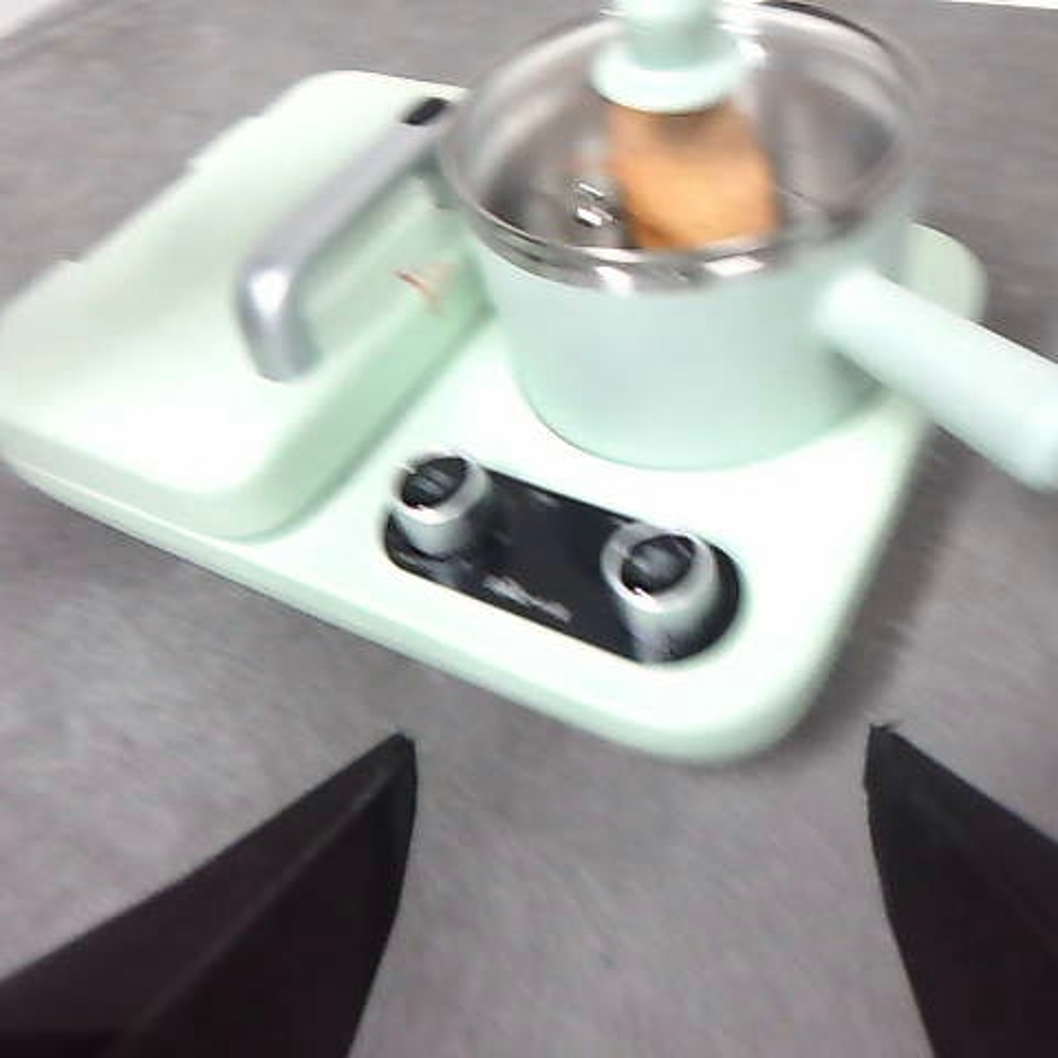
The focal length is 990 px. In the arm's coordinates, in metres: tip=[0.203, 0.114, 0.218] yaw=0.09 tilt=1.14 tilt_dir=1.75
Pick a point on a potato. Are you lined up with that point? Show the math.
Potato: pixel (688, 181)
Going straight down, the gripper lands: below the image
Offset right in the image ≈ 0.007 m
Offset up in the image ≈ 0.240 m
Image right, in the arm's axes = (cos(yaw), sin(yaw)) = (cos(0.09), sin(0.09)) = (0.996, 0.090)
Image up, in the arm's axes = (-sin(yaw), cos(yaw)) = (-0.090, 0.996)
Move = offset right * image right + offset up * image up = 0.007 * (0.996, 0.090) + 0.240 * (-0.090, 0.996) = (-0.015, 0.240) m
Target = tip + move = (0.203, 0.114) + (-0.015, 0.240) = (0.188, 0.354) m
Length of the move = sqrt((-0.015)^2 + 0.240^2) = 0.240 m
Lined up (within 0.02 m)? 0.240 >= 0.02, so no
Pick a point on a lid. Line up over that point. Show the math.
Lid: pixel (673, 67)
Going straight down, the gripper lands: below the image
Offset right in the image ≈ 0.007 m
Offset up in the image ≈ 0.244 m
Image right, in the arm's axes = (cos(yaw), sin(yaw)) = (cos(0.09), sin(0.09)) = (0.996, 0.090)
Image up, in the arm's axes = (-sin(yaw), cos(yaw)) = (-0.090, 0.996)
Move = offset right * image right + offset up * image up = 0.007 * (0.996, 0.090) + 0.244 * (-0.090, 0.996) = (-0.015, 0.244) m
Target = tip + move = (0.203, 0.114) + (-0.015, 0.244) = (0.188, 0.358) m
Length of the move = sqrt((-0.015)^2 + 0.244^2) = 0.244 m
Lined up already (within 0.02 m)? 0.244 >= 0.02, so no
